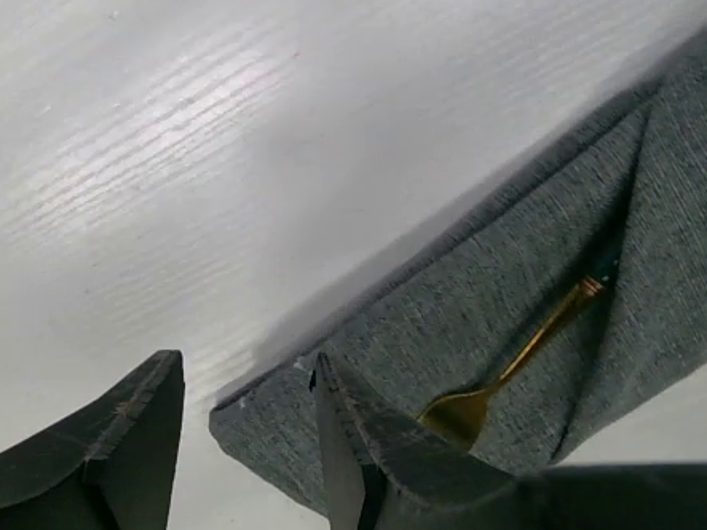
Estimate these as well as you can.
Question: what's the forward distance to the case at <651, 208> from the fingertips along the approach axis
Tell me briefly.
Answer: 5.0 cm ahead.

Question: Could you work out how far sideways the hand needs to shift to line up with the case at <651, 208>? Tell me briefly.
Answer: From here, 11.5 cm right.

